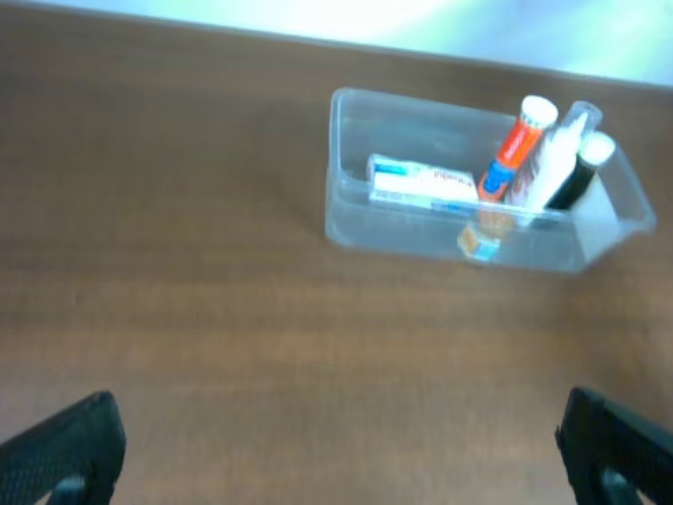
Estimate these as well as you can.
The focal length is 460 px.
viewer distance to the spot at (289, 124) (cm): 56
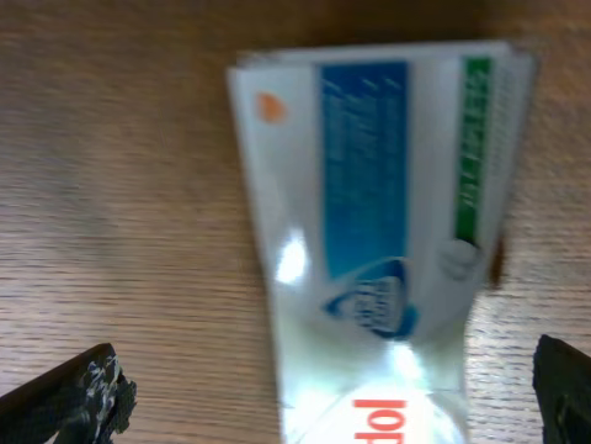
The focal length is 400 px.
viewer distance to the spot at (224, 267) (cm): 11
